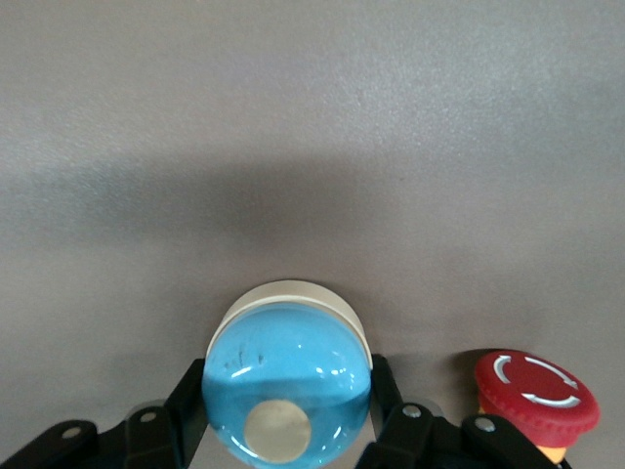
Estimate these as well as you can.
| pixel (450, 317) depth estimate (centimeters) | 14.8 |
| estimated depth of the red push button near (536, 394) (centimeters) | 12.6 |
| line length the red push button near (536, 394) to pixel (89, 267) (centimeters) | 17.0 |
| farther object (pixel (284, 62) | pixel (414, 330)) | pixel (414, 330) |
